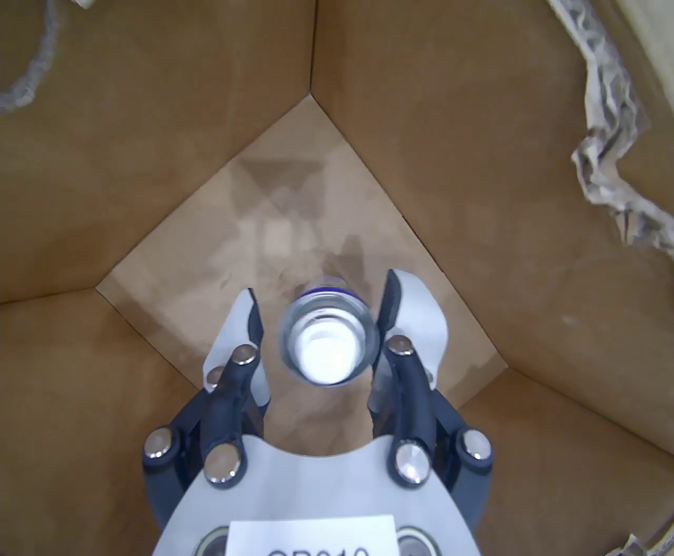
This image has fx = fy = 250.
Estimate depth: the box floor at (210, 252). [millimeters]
205 mm.
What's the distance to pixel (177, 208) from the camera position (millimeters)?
199 mm.
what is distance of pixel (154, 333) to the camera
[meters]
0.207 m.
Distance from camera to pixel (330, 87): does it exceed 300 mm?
Nope.
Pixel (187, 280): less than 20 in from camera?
Yep.
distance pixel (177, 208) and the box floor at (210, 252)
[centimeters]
4.2 cm.
